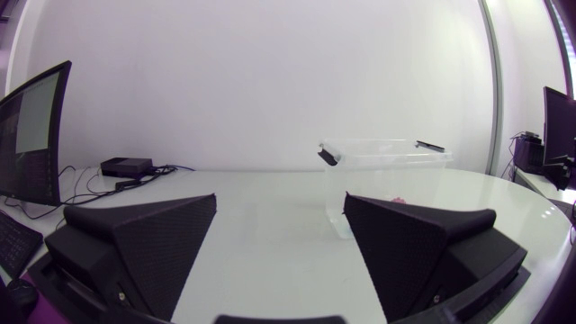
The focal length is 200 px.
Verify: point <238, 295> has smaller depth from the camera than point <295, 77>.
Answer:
Yes.
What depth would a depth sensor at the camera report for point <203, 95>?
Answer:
Around 739 millimeters.
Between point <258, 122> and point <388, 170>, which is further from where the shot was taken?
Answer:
It would be point <258, 122>.
